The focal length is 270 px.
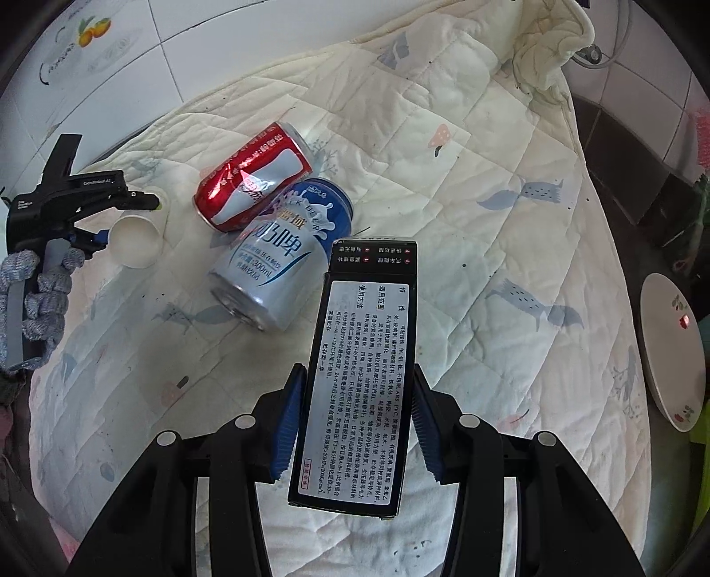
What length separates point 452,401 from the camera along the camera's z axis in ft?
0.298

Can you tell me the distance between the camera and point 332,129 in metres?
0.234

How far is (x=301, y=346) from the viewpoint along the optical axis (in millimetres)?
186

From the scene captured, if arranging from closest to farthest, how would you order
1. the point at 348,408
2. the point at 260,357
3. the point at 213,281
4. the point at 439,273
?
the point at 348,408 < the point at 213,281 < the point at 260,357 < the point at 439,273

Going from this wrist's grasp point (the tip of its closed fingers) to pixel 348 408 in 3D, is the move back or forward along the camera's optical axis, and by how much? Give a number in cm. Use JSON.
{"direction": "back", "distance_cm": 2.3}

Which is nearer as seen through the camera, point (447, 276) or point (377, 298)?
point (377, 298)

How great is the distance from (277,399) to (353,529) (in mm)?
113

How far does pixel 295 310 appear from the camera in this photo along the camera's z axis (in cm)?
17.2

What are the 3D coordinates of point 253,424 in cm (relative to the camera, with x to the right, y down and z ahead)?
(-3.0, 3.7, 7.3)

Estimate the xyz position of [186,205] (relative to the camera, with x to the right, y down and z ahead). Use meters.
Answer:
(-0.206, -0.118, 0.274)

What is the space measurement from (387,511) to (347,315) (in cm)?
8.7

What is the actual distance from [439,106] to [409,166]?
0.213ft

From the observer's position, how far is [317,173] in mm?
252

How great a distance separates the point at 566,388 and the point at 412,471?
0.127 meters

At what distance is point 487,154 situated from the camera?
0.212 m

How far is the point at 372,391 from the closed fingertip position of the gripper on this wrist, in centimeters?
2.2

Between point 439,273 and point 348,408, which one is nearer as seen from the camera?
point 348,408

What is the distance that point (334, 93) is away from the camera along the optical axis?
21.9 centimetres

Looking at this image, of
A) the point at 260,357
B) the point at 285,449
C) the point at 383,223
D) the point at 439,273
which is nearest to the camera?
the point at 285,449

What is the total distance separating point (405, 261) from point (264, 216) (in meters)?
0.101

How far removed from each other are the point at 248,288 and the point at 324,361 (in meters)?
0.063

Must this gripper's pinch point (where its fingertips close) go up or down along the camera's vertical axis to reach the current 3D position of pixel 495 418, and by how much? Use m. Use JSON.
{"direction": "down", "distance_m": 0.040}

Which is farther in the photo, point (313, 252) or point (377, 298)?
point (313, 252)

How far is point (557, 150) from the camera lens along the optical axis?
7.22 inches

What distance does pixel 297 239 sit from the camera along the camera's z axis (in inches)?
6.37

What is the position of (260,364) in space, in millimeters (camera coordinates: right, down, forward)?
(-66, 44, 182)

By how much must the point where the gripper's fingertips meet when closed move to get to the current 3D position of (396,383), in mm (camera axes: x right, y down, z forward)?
(16, -3, -21)
